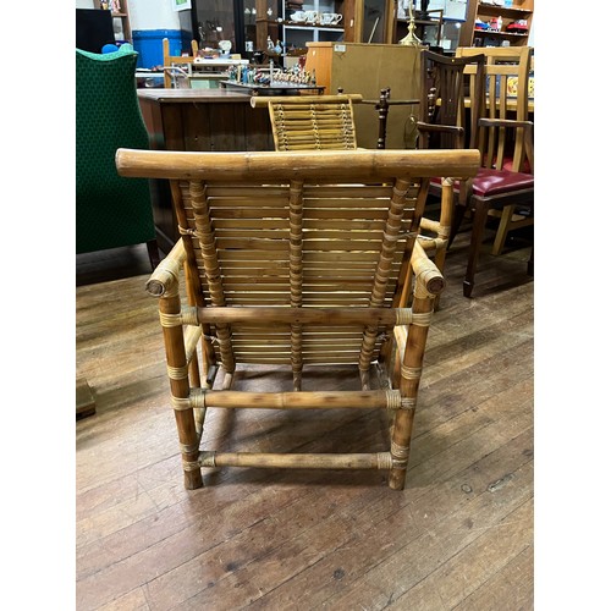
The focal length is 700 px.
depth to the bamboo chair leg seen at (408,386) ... 1.64 m
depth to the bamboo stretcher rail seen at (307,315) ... 1.64 m
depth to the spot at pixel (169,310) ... 1.57 m
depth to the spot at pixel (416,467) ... 1.81 m
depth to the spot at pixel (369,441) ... 1.89 m
